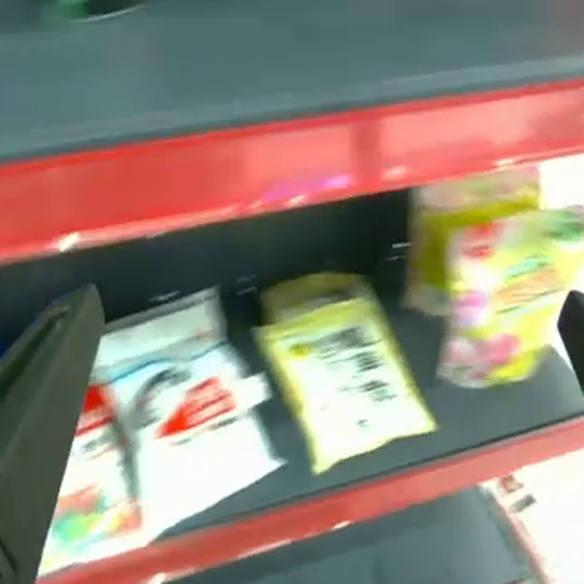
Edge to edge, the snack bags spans 5.7 inches.
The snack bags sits 25.4 inches from the camera.
